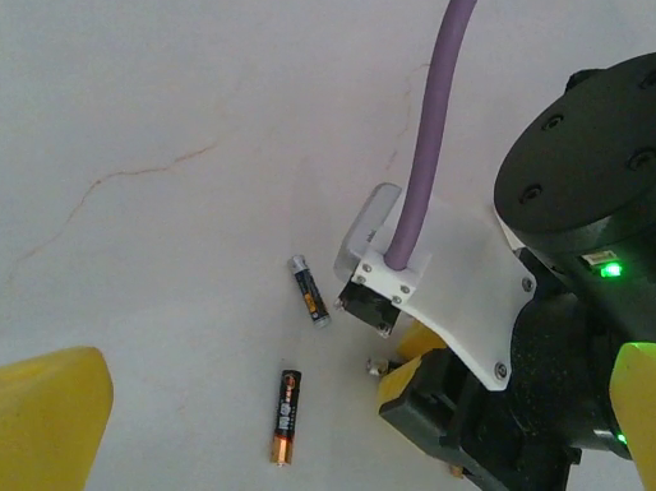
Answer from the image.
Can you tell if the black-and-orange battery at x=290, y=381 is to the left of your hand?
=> yes
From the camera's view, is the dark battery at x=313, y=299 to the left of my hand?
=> yes
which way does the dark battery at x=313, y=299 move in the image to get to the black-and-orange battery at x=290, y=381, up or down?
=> down
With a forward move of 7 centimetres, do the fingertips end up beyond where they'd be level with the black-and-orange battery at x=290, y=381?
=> no
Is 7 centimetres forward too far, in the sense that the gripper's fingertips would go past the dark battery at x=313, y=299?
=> no
